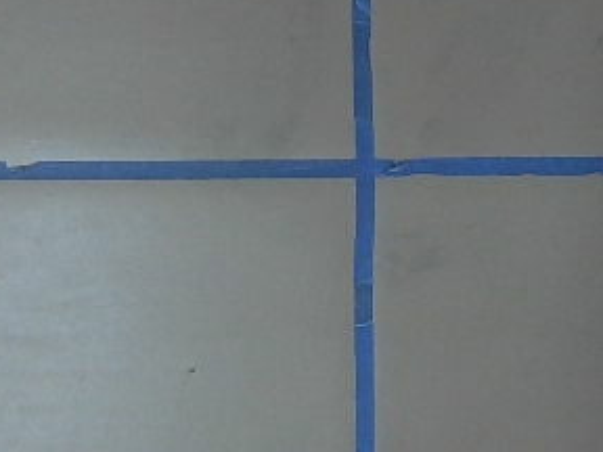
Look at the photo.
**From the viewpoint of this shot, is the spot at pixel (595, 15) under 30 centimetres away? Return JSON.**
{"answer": false}

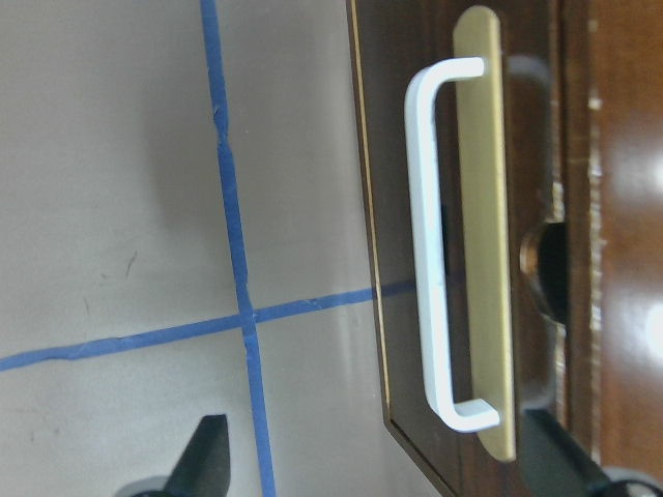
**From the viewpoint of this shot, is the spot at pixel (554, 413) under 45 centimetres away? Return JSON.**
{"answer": true}

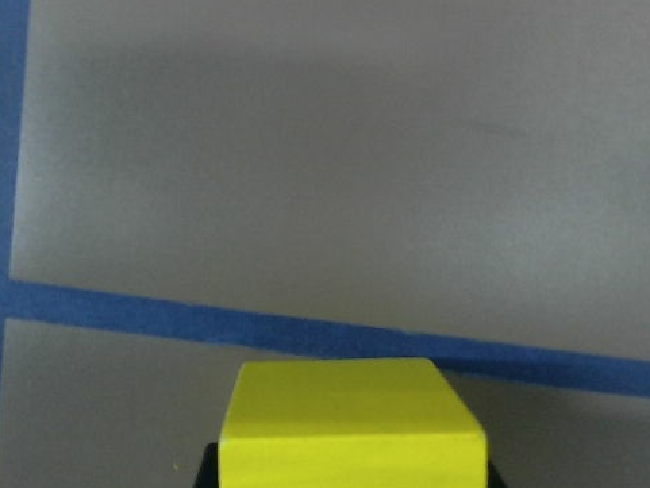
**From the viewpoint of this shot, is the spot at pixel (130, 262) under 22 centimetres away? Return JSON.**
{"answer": true}

